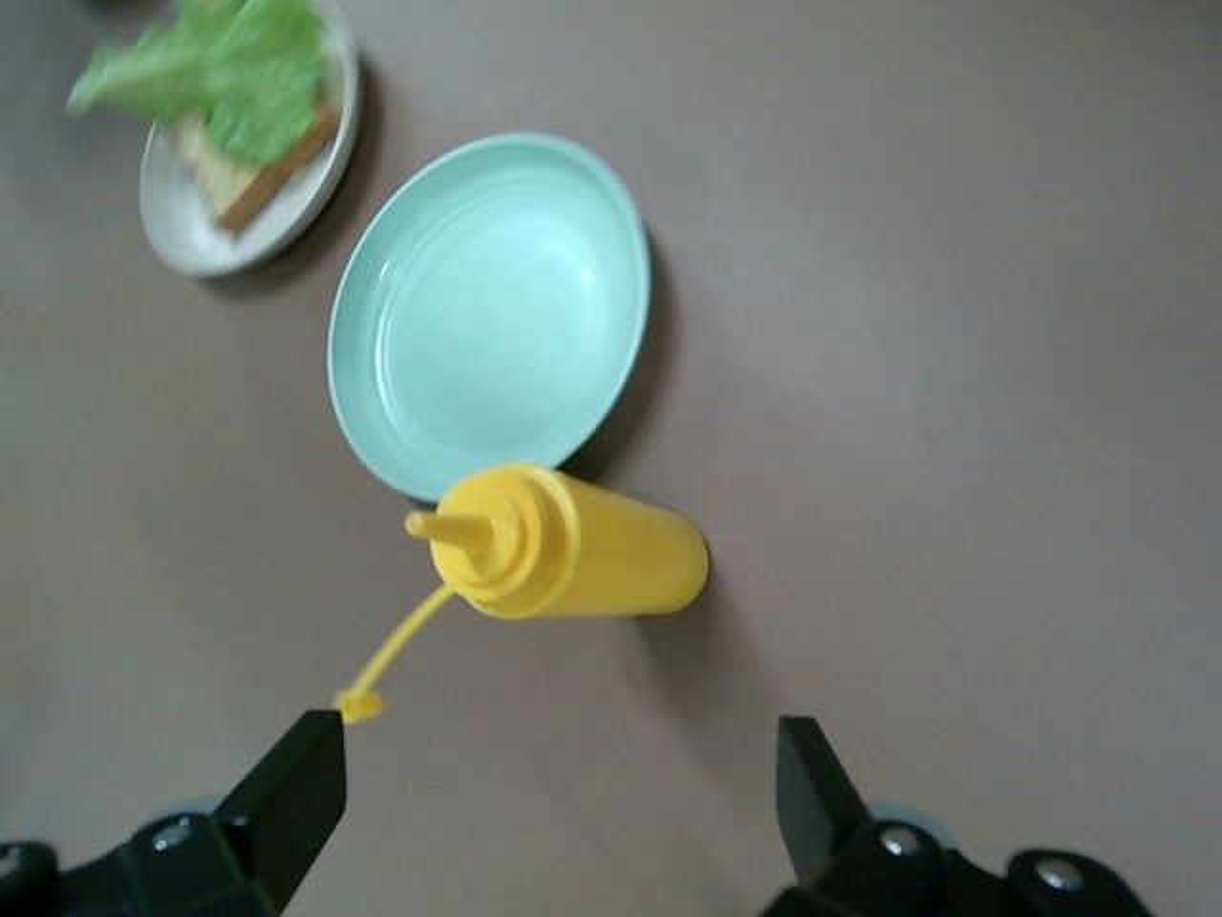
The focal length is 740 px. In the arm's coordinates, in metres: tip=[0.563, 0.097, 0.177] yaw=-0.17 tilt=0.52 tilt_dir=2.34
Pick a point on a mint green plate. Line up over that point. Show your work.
Mint green plate: at (493, 295)
Where the gripper would land: (756, 663)
Offset right in the image ≈ -0.136 m
Offset up in the image ≈ 0.194 m
Image right, in the arm's axes = (cos(yaw), sin(yaw)) = (cos(-0.17), sin(-0.17)) = (0.986, -0.169)
Image up, in the arm's axes = (-sin(yaw), cos(yaw)) = (0.169, 0.986)
Move = offset right × image right + offset up × image up = -0.136 × (0.986, -0.169) + 0.194 × (0.169, 0.986) = (-0.101, 0.214) m
New position = tip + move = (0.563, 0.097) + (-0.101, 0.214) = (0.462, 0.311) m
Length of the move = √((-0.101)² + 0.214²) = 0.237 m
Already lined up (within 0.02 m)? 0.237 ≥ 0.02, so no
